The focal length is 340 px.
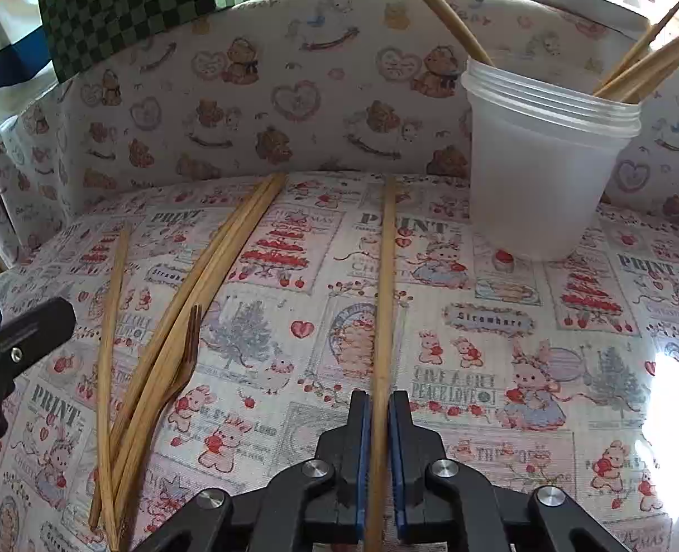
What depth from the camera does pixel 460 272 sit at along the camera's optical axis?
172 mm

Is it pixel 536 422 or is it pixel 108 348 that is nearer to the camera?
pixel 536 422

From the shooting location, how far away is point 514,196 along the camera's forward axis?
156 mm

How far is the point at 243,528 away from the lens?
5.9cm

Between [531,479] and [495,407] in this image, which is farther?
[495,407]

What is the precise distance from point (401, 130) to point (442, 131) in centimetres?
2.9

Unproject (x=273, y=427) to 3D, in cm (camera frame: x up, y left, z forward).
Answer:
(-5.7, 2.6, 12.1)

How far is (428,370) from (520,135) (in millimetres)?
111

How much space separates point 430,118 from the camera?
0.692ft

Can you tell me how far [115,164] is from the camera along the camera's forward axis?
0.274m

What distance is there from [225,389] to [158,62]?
241mm

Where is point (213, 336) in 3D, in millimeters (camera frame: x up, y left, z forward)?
(-27, 60, 154)

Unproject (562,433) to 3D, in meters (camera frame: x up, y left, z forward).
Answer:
(-0.061, -0.087, 0.104)

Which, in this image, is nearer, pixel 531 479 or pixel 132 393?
pixel 531 479

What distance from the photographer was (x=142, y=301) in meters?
0.177

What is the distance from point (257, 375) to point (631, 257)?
0.241m

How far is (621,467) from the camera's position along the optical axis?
8.5 cm

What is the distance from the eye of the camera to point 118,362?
0.499 feet

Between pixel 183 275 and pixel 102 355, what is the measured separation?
6.7 centimetres

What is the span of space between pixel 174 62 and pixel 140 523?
282 mm

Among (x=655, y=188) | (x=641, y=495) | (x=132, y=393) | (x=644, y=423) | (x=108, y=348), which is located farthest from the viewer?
(x=655, y=188)

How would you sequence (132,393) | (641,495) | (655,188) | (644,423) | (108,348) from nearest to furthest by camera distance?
(641,495) < (644,423) < (132,393) < (108,348) < (655,188)

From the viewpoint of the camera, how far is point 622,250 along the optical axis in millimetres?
176
